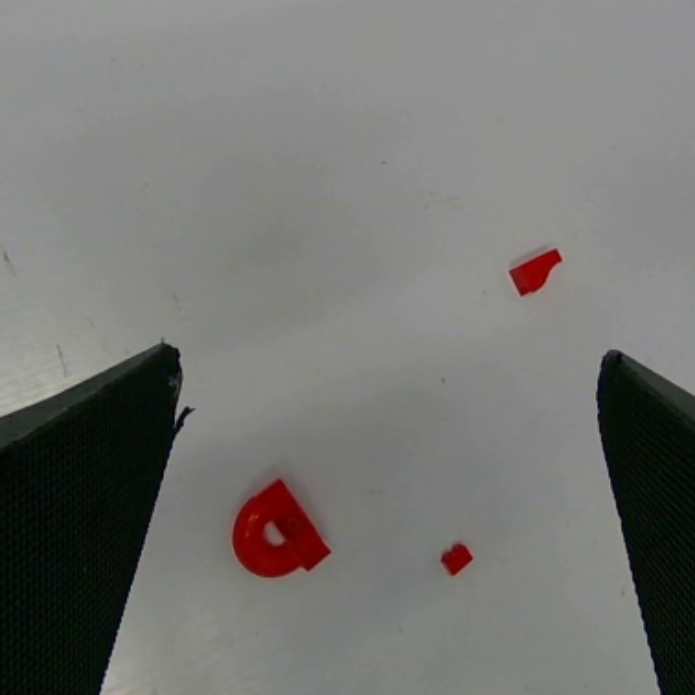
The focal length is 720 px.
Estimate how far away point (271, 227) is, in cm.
42.3
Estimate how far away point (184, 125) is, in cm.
41.8
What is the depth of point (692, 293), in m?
0.521
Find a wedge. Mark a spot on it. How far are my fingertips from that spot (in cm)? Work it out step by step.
Where the fingertips would meet: pixel (386, 360), depth ≈ 14.9 cm
Wedge: pixel (535, 271), depth ≈ 47.1 cm
Ahead = object depth - fingertip depth = 47.1 - 14.9 = 32.2 cm
Right of the fingertips ≈ 8.5 cm
Down from the fingertips ≈ -2.0 cm
Distance = √(ahead² + right² + down²) = √(32.2² + 8.5² + (-2.0)²) = 33.4 cm
